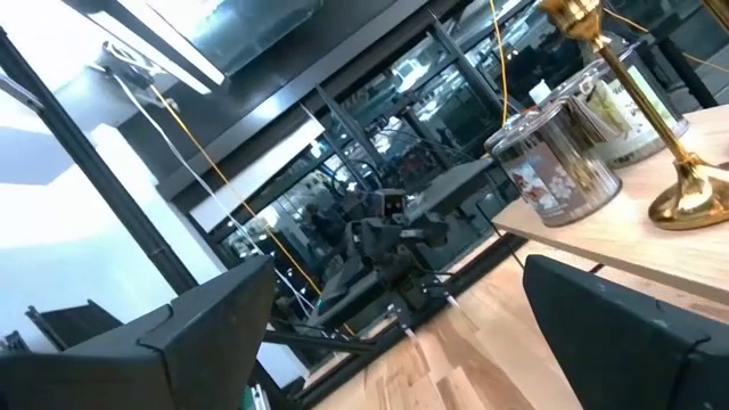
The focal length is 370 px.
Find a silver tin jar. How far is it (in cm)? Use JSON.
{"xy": [565, 181], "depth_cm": 32.1}
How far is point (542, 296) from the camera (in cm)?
9.7
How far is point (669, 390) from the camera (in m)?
0.062
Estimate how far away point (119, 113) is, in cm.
391.2
